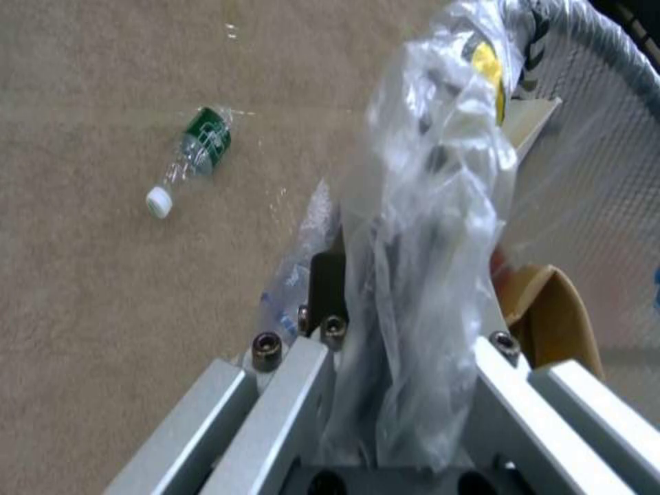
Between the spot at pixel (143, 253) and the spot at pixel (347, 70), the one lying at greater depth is the spot at pixel (347, 70).
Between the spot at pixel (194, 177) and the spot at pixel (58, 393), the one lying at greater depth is the spot at pixel (194, 177).
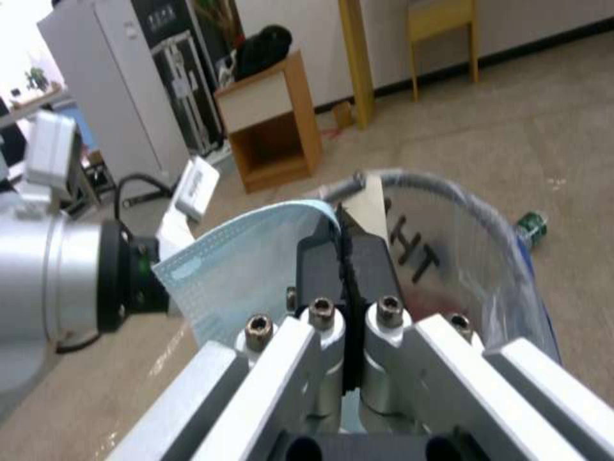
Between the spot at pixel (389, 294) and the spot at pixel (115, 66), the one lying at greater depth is the spot at pixel (115, 66).
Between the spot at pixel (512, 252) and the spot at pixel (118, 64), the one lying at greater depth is the spot at pixel (118, 64).
